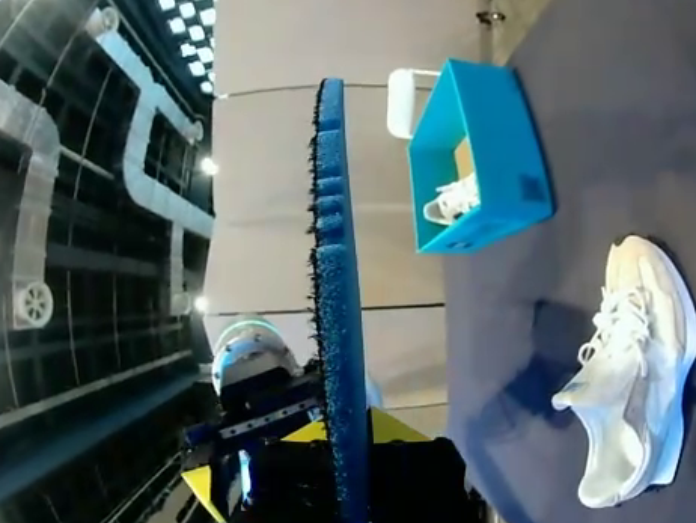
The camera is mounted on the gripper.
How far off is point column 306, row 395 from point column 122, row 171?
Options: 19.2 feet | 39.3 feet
19.2 feet
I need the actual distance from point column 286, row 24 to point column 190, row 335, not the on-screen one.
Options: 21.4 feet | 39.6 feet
21.4 feet
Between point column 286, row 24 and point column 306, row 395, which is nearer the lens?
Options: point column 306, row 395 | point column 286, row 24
point column 306, row 395
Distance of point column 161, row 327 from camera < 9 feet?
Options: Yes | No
No
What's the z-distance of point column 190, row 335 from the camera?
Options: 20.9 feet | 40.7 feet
20.9 feet
